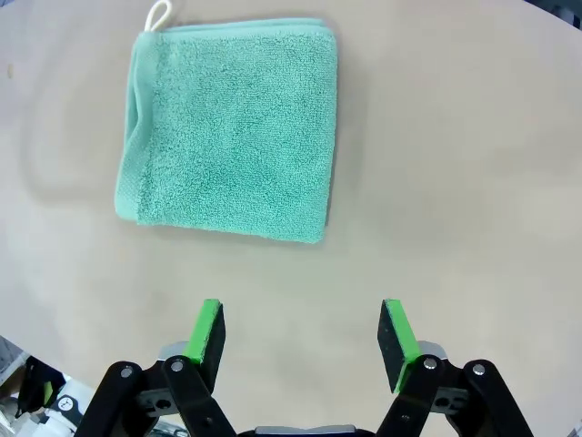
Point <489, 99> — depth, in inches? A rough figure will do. approx. 9 inches
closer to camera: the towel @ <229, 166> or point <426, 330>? the towel @ <229, 166>
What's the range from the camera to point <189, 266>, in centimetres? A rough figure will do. approx. 32 centimetres
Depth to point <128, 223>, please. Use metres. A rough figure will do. approx. 0.31 metres
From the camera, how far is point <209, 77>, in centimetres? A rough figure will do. approx. 24 centimetres
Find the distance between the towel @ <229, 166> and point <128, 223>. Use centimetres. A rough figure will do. approx. 14 centimetres
